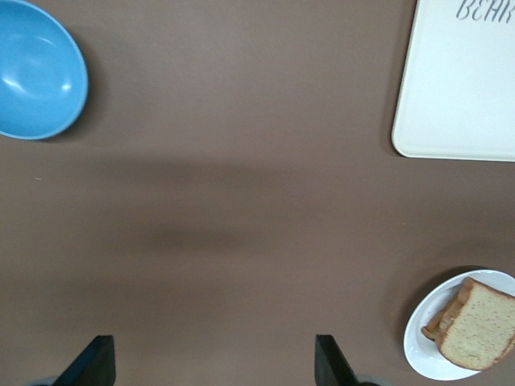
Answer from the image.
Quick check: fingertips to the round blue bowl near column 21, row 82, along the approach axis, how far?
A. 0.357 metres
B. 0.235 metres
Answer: B
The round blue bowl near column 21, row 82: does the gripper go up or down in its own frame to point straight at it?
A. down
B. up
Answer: B
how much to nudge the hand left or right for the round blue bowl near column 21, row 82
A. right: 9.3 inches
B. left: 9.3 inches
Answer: B
